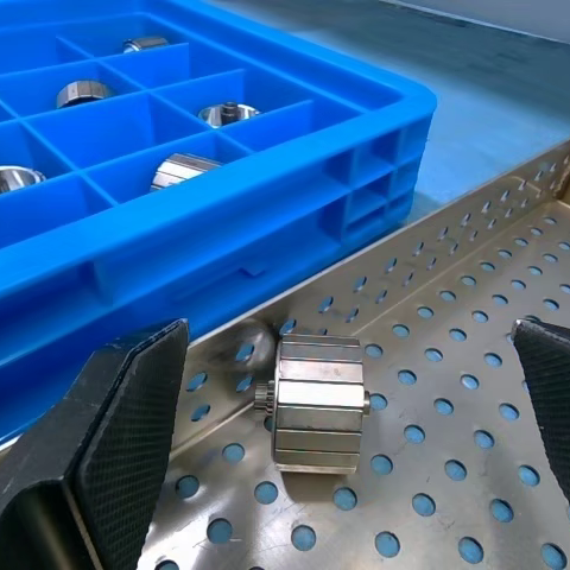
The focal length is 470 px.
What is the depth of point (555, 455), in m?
0.085
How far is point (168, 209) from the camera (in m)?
0.117
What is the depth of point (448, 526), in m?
0.122
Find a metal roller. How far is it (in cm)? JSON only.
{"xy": [315, 398], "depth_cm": 11.4}
